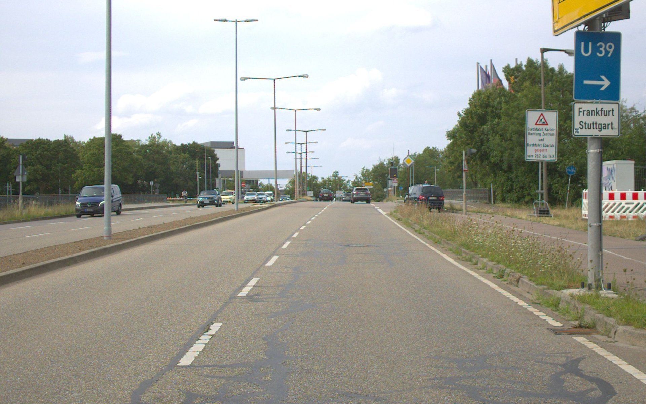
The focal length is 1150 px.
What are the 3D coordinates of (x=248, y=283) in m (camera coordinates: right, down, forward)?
(-1.08, 1.26, 17.05)

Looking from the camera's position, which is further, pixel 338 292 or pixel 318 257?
pixel 318 257

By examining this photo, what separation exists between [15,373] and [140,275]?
9.36 metres

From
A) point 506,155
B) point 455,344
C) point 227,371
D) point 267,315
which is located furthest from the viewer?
point 506,155

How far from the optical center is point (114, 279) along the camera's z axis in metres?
17.7

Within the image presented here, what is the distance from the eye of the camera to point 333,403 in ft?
26.0

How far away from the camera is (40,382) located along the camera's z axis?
850cm

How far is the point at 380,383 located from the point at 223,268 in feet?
38.3

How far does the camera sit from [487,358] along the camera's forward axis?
33.1ft

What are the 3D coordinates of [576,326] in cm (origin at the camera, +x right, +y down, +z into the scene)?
(273, 136, 1232)

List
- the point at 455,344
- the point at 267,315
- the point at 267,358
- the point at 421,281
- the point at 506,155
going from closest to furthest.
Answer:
the point at 267,358 < the point at 455,344 < the point at 267,315 < the point at 421,281 < the point at 506,155

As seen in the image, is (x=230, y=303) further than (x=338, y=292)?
No

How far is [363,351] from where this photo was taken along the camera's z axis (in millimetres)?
10323

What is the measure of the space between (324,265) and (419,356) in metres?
11.1

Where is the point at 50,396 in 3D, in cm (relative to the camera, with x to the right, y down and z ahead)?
(-191, 138, 811)

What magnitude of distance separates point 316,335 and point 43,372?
3070 millimetres

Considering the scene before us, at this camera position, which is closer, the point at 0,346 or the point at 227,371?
the point at 227,371

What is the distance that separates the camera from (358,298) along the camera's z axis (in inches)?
591

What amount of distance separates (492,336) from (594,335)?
1.11 meters

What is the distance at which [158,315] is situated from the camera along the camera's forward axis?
12963 millimetres

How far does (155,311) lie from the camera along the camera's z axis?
13328 millimetres

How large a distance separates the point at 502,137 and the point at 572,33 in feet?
196

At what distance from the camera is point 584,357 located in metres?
10.2
